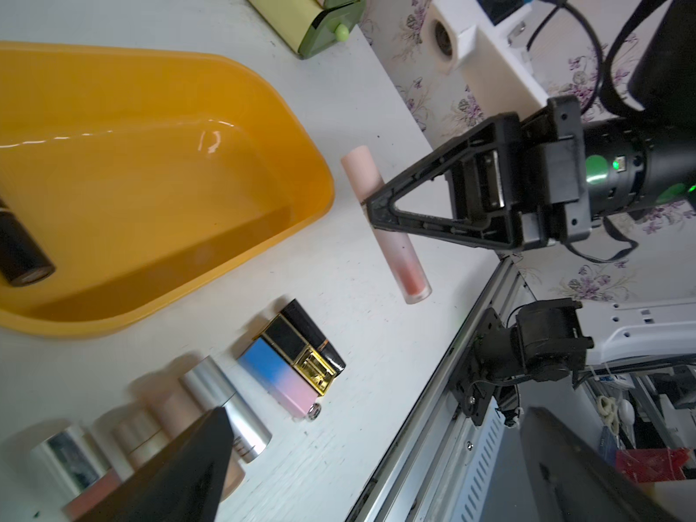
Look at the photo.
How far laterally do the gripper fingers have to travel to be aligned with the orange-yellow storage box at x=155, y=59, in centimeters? 17.0 centimetres to the left
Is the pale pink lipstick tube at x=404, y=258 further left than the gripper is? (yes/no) no
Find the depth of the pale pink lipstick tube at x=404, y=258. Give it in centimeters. approx. 17.2 centimetres
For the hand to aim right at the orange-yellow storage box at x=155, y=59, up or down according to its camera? up
